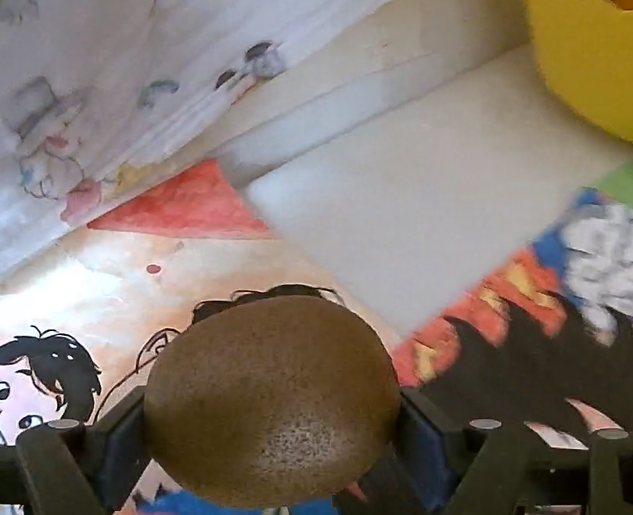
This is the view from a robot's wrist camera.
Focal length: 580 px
Question: distance camera the point at (397,252)
Answer: 28.1 cm

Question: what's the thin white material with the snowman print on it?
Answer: It looks like a printed curtain or sheet of fabric.

Question: Calculate the distance from the point at (326,221) to the point at (420,27).
Answer: 13.0 cm

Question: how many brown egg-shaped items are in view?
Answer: There is one.

Question: Distance from camera: which is greater, the point at (420,27) or the brown kiwi at (269,408)?
Answer: the point at (420,27)

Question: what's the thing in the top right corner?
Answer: a yellow object, partly cut off

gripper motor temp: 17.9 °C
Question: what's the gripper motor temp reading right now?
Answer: 17.9 °C

Question: Out of the point at (490,462) and the point at (281,15), which one is the farther away?
Answer: the point at (281,15)

